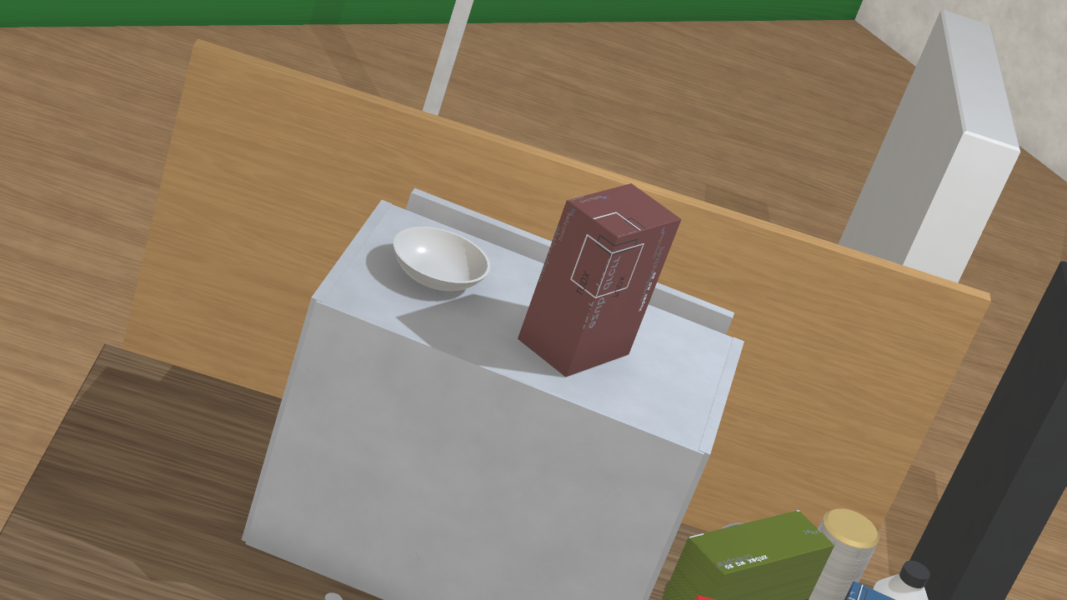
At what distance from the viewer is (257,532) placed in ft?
6.98

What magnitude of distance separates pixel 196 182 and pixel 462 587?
666mm

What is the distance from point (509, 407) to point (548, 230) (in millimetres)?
510

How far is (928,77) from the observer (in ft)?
11.46

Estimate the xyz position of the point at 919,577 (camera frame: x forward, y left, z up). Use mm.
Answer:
(2205, -413, -297)

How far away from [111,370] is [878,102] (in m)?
3.49

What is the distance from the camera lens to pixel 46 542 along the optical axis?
2.05m

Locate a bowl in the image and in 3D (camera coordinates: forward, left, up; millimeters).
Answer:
(440, 258), at (2111, 95, 42)

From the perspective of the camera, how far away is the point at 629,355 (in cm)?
207.3

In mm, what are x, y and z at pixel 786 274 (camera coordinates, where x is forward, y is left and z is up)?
(2457, -302, 30)

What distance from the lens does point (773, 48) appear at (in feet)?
18.26

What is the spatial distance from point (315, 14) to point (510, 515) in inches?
116.28

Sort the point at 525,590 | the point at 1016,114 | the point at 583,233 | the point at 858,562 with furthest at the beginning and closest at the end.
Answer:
the point at 1016,114
the point at 858,562
the point at 525,590
the point at 583,233

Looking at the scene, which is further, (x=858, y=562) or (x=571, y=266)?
(x=858, y=562)

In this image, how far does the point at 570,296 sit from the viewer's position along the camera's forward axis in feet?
6.48

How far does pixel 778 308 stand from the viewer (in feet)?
8.14

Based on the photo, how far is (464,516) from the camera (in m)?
2.06

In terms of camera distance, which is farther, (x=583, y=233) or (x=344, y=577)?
(x=344, y=577)
